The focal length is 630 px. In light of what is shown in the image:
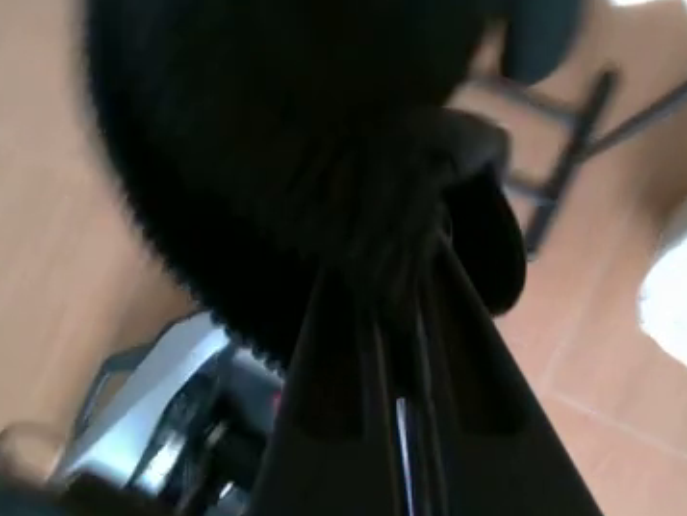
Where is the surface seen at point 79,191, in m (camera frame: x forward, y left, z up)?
(1.326, 0.564, 0.141)

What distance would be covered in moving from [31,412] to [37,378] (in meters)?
0.072

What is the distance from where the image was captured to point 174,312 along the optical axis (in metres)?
1.284

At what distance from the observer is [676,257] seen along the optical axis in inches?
36.11

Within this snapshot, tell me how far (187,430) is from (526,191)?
2.583 ft

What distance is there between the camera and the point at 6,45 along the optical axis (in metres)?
1.369

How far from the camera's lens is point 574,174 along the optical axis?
3.974ft

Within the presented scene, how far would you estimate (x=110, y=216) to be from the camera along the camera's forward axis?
131.1cm

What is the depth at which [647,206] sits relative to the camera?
1.227 meters

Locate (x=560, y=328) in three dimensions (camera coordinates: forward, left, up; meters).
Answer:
(1.234, -0.434, -0.141)

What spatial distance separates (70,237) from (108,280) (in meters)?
0.126

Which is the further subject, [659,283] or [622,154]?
[622,154]

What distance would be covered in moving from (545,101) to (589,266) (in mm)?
343

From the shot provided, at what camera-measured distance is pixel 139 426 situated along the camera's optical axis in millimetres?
1030

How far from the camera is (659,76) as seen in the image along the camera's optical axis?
1.232m

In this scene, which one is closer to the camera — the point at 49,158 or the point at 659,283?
the point at 659,283

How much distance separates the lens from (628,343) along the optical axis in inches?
48.05

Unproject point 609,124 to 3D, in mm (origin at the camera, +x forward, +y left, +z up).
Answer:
(1235, -528, 265)

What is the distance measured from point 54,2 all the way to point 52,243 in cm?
53.9

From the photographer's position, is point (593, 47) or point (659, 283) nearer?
point (659, 283)

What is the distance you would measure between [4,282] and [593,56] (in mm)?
1307
